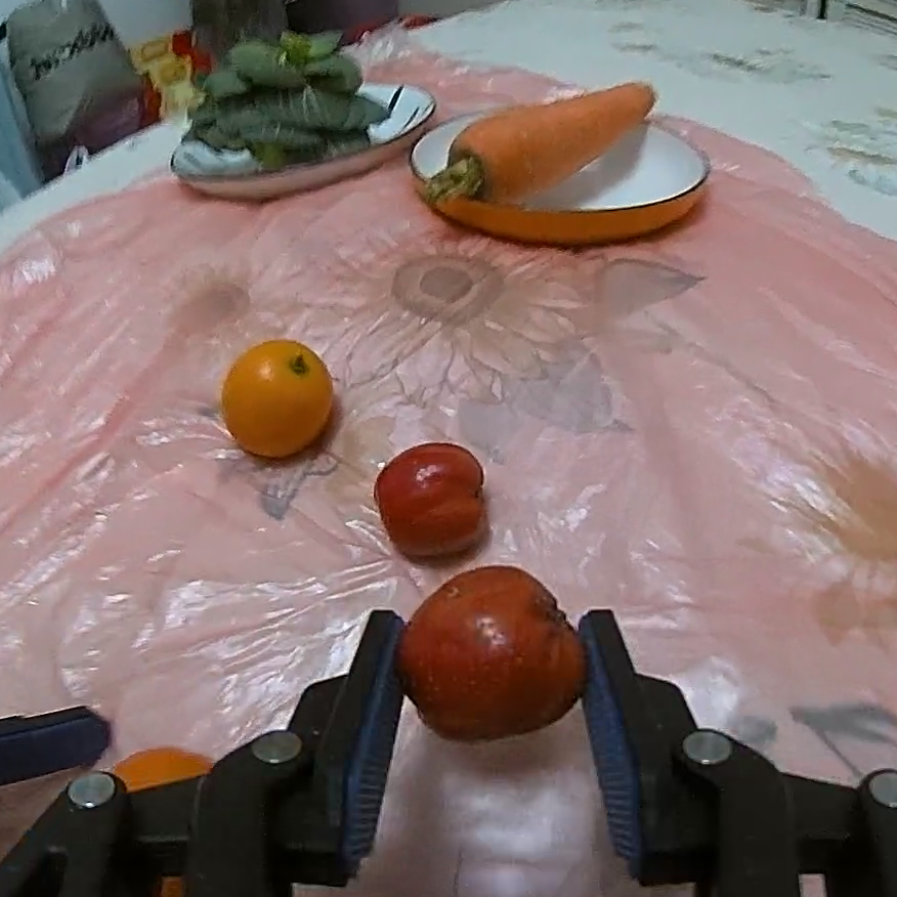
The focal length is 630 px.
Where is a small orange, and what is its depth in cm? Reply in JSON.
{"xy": [278, 389], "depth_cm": 19.9}
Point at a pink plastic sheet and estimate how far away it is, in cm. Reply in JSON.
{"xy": [835, 472], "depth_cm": 19.2}
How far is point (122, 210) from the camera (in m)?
0.35
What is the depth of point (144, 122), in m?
1.31
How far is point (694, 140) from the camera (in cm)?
35.9
